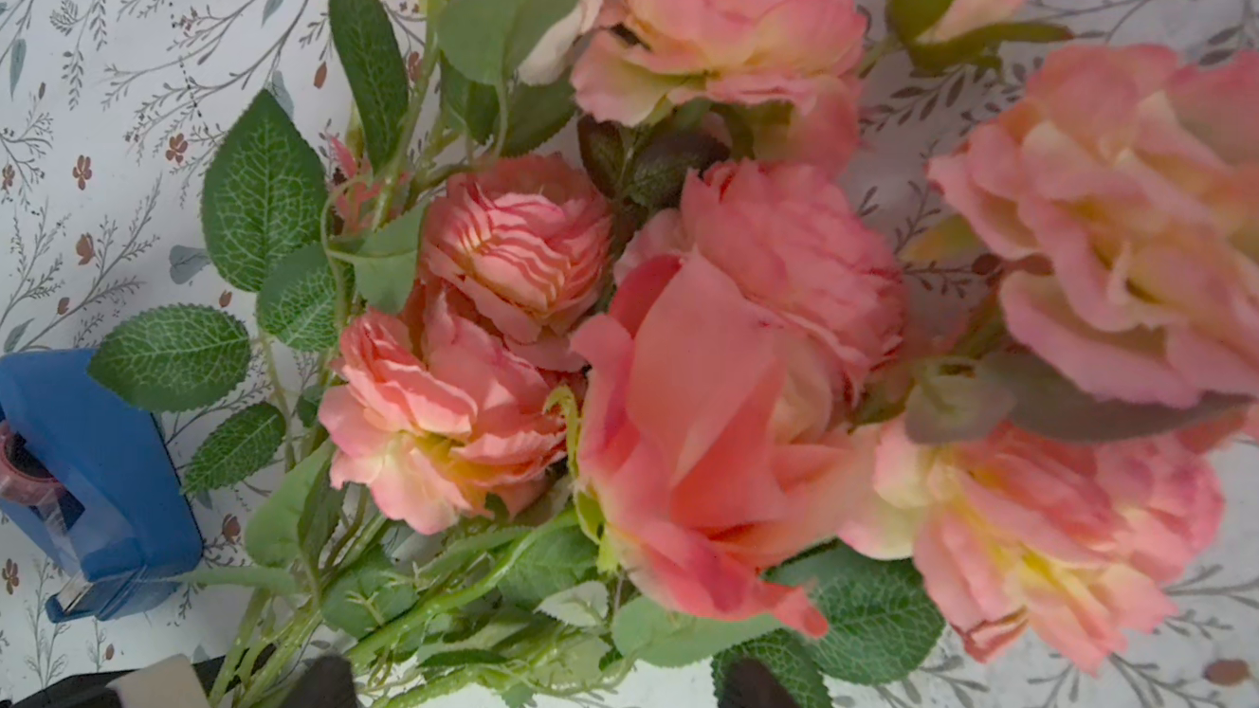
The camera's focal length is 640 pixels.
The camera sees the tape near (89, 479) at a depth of 11 inches.
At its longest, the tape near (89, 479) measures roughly 5 inches.
